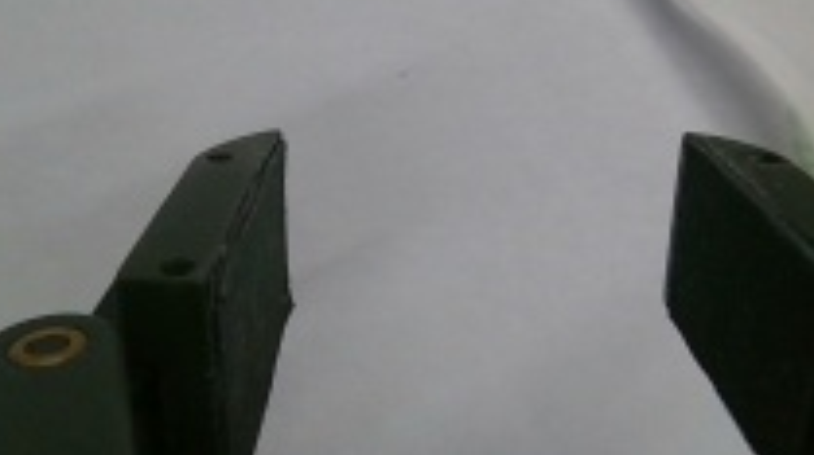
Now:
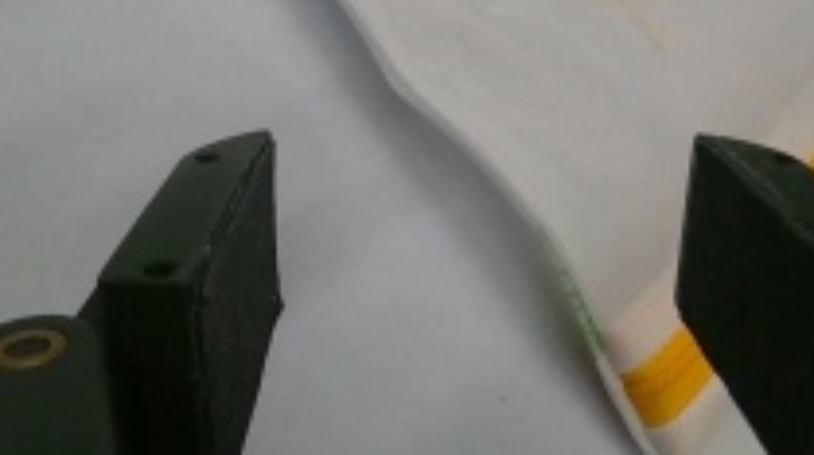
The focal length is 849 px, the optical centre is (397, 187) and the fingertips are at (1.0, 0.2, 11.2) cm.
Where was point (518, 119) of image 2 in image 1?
[768, 37]
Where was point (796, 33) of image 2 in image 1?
out of view
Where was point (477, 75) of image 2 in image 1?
[735, 3]
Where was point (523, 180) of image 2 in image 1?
[776, 80]
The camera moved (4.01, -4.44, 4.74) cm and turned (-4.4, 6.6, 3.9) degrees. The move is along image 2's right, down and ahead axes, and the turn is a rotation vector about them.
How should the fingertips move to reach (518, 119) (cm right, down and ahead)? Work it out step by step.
Match in image 1: (768, 37)
Lens distortion: small
Without the rotation = (768, 37) rotated by (4.4, -6.6, -3.9) degrees = (649, -45)
Shift in y = -45 - 119 = -164 px
Pixels from centre = -45 - 187 = -232 px
Depth = (focal length * move down - pixels from centre * move ahead) / shift = (849 * (-4.44) - (-232) * 4.74) / (-164) = (-3769.56 - (-1099.68)) / (-164) = -2669.88 / (-164) = 16.3 cm
Right of the camera = (x - centre x) * depth / focal length = (518 - 397) * 16.3 / 849 = 2.3 cm
Down from the camera = (y - centre y) * depth / focal length = (119 - 187) * 16.3 / 849 = -1.3 cm
From the fingertips = (right, down, depth) - fingertips = (2.3, -1.3, 16.3) - (1.0, 0.2, 11.2) = (1.3, -1.5, 5.1) cm
Between the fingers? no
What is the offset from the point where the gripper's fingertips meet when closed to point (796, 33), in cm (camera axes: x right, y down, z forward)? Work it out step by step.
Match in image 1: out of view, so can't triangulate
Depth by eye: about 20.7 cm
Right of the camera = (x - centre x) * depth / focal length = (796 - 397) * 20.7 / 849 = 9.7 cm
Down from the camera = (y - centre y) * depth / focal length = (33 - 187) * 20.7 / 849 = -3.8 cm
From the fingertips = (right, down, depth) - fingertips = (9.7, -3.8, 20.7) - (1.0, 0.2, 11.2) = (8.7, -4.0, 9.5) cm
Between the fingers? no
